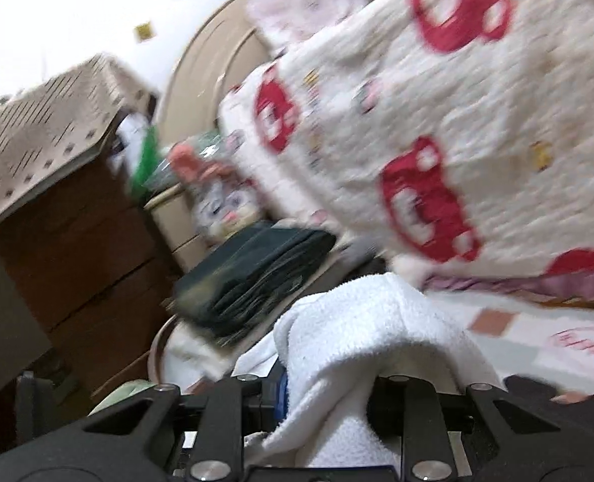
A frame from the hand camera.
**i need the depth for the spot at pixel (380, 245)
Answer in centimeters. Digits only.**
77

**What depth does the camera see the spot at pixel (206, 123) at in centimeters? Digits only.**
119

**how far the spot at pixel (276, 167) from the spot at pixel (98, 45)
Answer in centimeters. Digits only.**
91

